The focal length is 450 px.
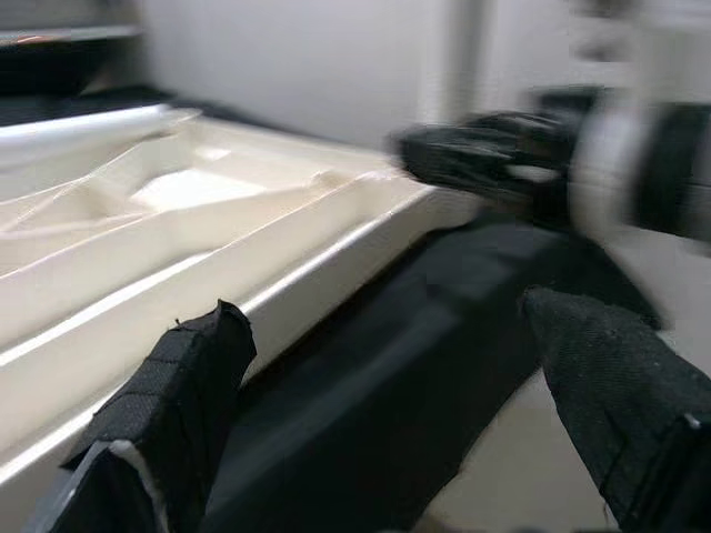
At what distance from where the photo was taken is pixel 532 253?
279 millimetres

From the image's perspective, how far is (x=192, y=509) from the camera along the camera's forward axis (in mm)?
73

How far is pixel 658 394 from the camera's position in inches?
2.53

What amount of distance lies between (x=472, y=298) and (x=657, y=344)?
0.17 meters

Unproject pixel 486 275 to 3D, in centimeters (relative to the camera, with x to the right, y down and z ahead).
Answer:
(7.4, 0.1, 25.6)

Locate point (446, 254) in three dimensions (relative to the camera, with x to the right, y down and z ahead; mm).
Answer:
(55, -11, 273)

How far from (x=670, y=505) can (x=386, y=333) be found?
151 millimetres

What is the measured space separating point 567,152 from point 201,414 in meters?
0.15

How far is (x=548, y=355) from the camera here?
95 millimetres

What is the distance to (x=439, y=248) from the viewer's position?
0.915ft

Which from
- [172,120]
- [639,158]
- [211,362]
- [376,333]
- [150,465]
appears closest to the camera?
[150,465]

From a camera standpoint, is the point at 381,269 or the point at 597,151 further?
the point at 381,269

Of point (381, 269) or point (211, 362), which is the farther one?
point (381, 269)

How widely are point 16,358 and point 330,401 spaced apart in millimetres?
108

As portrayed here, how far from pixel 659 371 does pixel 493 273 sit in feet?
0.64

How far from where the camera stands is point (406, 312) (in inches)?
8.86

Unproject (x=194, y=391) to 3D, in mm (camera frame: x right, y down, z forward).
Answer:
(-26, 19, 74)

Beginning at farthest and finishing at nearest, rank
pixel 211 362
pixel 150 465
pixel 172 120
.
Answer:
pixel 172 120 → pixel 211 362 → pixel 150 465

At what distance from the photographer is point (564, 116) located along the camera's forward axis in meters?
0.17

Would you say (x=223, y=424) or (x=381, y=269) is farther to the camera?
(x=381, y=269)

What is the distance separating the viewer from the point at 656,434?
0.06 meters

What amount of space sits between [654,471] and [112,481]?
75 millimetres

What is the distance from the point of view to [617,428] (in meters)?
0.07
